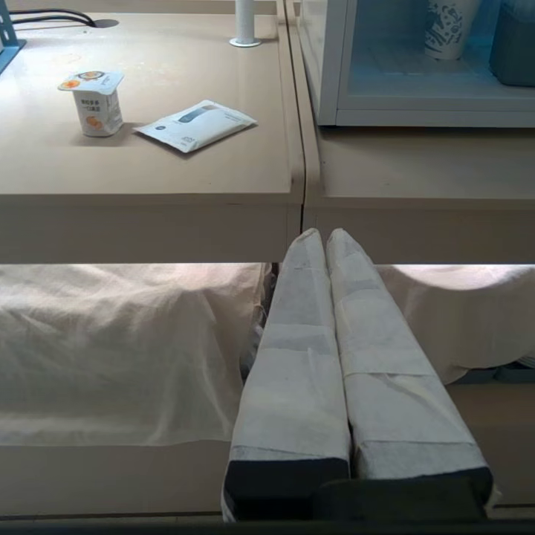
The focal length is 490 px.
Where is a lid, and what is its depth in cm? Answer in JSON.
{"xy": [95, 80], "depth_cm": 55.7}
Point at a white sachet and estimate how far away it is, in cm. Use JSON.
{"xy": [208, 121], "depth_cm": 60.7}
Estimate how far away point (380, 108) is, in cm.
57.8
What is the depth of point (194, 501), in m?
1.020
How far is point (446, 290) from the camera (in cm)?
77.5
